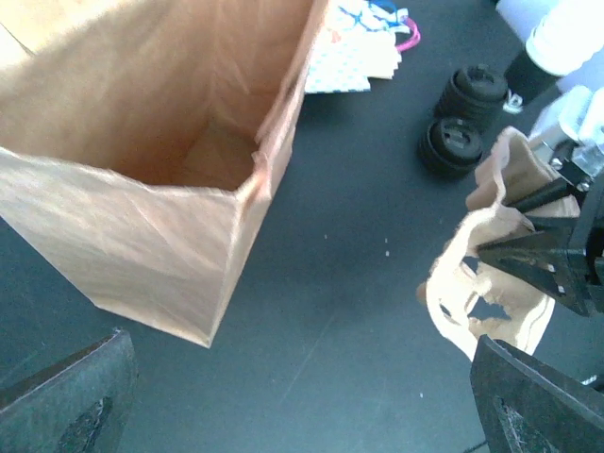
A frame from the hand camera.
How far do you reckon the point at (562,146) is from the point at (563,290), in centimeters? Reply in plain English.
A straight line from the point at (562,146) to the point at (563,290) would be 10.1 centimeters long.
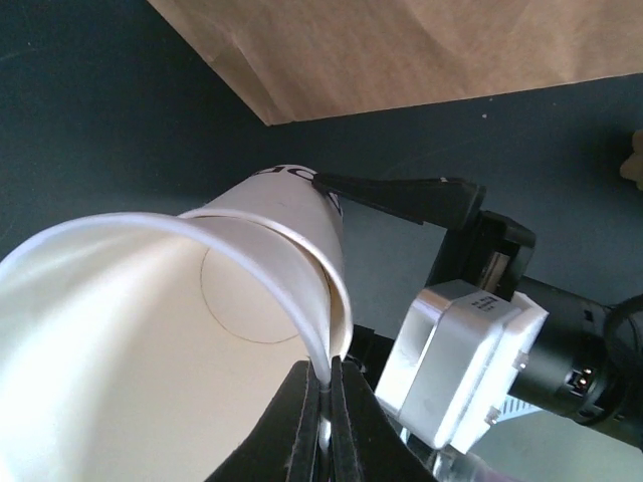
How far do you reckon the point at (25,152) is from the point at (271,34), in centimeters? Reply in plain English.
A straight line from the point at (25,152) to the point at (271,34) would be 18.0 centimeters long.
